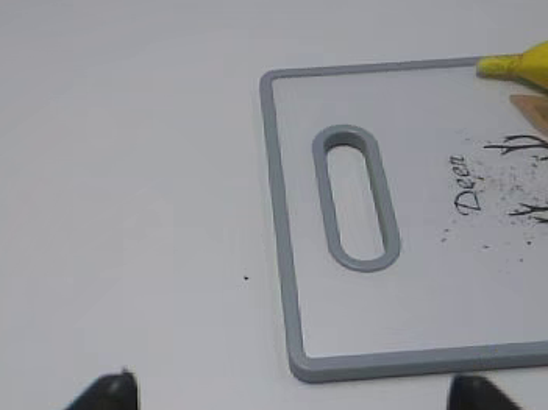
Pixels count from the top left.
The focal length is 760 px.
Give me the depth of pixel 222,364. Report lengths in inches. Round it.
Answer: 15 inches
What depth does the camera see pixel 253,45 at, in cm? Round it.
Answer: 54 centimeters
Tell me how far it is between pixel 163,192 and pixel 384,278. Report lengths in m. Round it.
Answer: 0.14 meters
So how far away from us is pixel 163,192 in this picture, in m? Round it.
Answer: 0.45 meters
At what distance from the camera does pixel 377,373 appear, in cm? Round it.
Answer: 37 centimeters
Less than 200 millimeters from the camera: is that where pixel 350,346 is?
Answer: no
